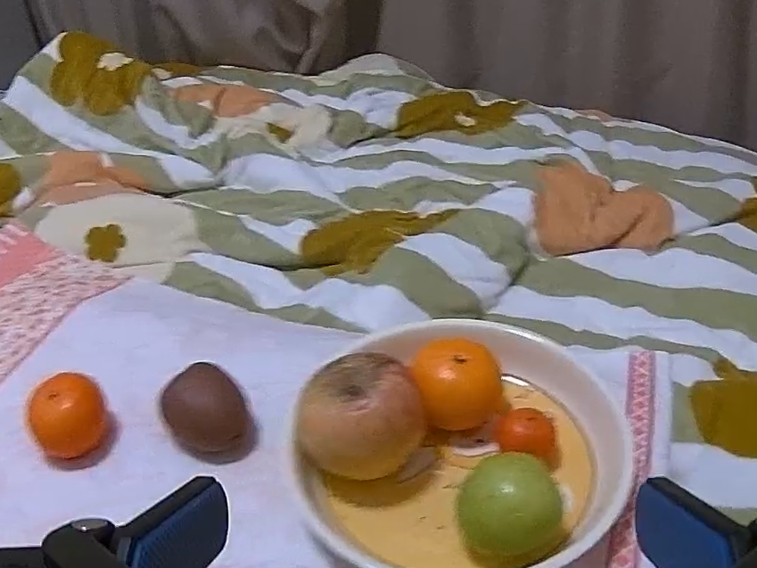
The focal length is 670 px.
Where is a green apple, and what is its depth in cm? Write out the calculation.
Pixel: (509, 501)
Opposite edges: (496, 454), (522, 559)
Size in the image = √((522 − 496)² + (559 − 454)²) = 108 px
Actual size ≈ 5.6 cm
Distance = focal length × actual size / size in the image = 670 × 5.6 / 108 = 34.7 cm
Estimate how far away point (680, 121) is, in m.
1.388
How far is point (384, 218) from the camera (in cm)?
95.2
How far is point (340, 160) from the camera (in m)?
1.121
